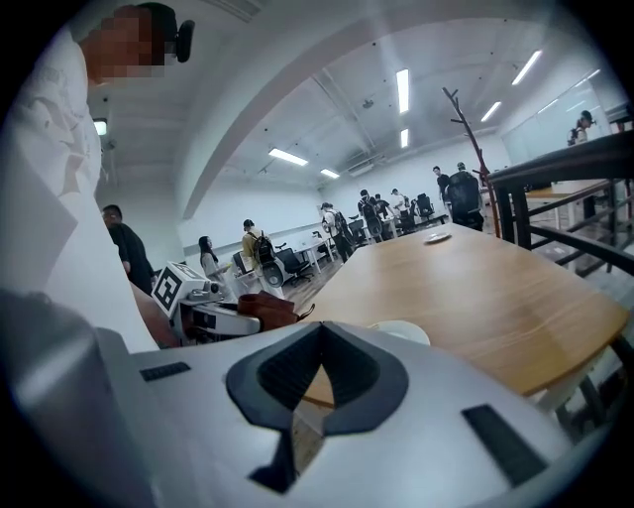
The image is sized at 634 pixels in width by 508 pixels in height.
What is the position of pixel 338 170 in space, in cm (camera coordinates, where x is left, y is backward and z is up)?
(-64.9, -524.9, 300.7)

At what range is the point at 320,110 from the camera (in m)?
2.407

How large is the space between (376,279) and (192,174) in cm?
239.8

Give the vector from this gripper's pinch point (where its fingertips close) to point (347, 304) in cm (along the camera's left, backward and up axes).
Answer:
(-9.3, -36.9, -12.6)

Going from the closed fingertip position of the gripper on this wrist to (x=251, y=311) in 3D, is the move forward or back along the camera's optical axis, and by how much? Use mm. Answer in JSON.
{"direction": "forward", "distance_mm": 81}

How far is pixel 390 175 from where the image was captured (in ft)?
15.205

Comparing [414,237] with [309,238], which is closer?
[414,237]

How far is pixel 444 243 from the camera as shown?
0.633m

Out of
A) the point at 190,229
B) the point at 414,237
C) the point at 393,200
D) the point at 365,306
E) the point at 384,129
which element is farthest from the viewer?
the point at 393,200

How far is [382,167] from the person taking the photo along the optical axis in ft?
15.327

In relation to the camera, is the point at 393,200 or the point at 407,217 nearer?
the point at 407,217

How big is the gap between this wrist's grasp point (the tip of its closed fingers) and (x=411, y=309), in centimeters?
33.3

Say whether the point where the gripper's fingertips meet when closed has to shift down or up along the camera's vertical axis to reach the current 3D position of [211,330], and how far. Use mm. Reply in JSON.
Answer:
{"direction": "down", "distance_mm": 59}

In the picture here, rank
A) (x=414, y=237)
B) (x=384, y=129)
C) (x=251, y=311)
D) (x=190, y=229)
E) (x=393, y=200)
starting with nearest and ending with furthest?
1. (x=251, y=311)
2. (x=414, y=237)
3. (x=190, y=229)
4. (x=384, y=129)
5. (x=393, y=200)

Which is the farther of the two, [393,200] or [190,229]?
[393,200]

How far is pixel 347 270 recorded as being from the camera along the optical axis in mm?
839

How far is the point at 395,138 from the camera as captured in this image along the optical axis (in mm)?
4072

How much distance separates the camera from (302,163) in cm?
338.6

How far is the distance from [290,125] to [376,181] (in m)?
3.451

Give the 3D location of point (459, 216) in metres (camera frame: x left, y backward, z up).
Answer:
(-1.873, -1.585, 0.450)

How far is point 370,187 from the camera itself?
496.0 cm

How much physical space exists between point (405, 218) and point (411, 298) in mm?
4585

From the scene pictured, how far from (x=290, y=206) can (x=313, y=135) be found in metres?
2.242

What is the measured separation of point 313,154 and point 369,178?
2164mm

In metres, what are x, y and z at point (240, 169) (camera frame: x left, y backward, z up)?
(2.002, -3.193, 2.000)

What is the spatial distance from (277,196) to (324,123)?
2425mm

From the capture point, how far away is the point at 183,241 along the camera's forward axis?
86.92 inches
